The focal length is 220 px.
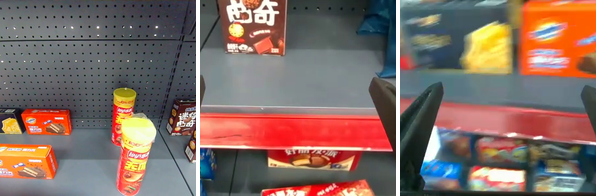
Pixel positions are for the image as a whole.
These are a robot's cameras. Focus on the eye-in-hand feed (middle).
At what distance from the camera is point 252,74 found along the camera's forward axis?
0.287 meters

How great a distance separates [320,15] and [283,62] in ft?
0.686

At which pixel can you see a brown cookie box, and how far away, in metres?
[251, 11], 0.287 metres

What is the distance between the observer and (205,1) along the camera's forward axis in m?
0.428

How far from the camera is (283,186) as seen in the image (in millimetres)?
601

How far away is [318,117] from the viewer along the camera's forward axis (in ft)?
0.767

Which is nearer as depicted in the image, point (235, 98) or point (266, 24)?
point (235, 98)

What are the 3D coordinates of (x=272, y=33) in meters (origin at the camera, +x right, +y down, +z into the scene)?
(-0.037, -0.094, 0.311)

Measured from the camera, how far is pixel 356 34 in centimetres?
40.6

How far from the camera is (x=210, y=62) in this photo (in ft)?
0.998

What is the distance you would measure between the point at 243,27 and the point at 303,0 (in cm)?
20.8

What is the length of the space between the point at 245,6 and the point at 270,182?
0.486m

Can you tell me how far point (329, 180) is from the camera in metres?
0.627

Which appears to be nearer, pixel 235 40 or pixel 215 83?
pixel 215 83

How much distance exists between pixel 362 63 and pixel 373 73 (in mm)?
27

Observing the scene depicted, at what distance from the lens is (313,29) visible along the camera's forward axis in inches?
16.14

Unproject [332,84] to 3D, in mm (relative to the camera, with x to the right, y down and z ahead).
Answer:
(44, -17, 282)

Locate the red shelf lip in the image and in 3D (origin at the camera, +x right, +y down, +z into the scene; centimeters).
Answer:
(274, 129), at (-2.6, 3.5, 23.5)
